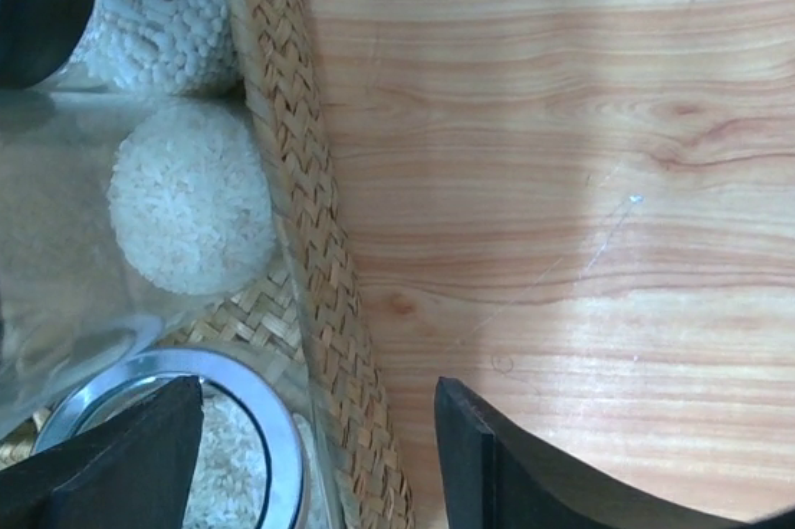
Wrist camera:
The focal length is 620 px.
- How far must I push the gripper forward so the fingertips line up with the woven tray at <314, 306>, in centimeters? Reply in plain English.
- Along the gripper's pointing direction, the woven tray at <314, 306> lies ahead of the fingertips by 2.9 centimeters.
